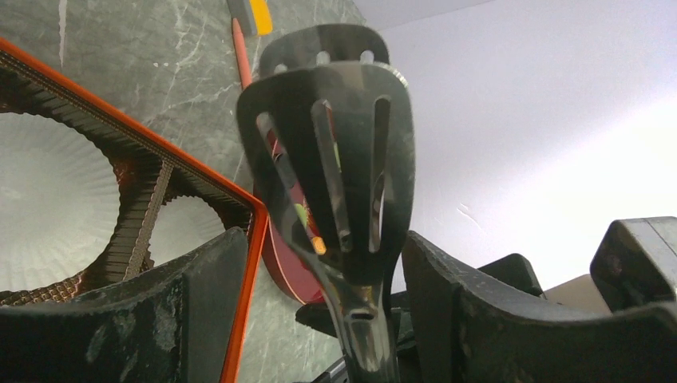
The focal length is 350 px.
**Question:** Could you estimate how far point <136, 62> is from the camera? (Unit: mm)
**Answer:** Somewhere near 275 mm.

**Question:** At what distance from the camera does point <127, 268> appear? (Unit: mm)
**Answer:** Its depth is about 213 mm.

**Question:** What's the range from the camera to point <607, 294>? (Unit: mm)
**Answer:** Depth: 155 mm.

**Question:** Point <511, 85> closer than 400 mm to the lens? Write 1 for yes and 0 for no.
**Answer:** 0

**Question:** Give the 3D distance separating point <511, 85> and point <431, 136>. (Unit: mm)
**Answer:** Just about 188 mm.

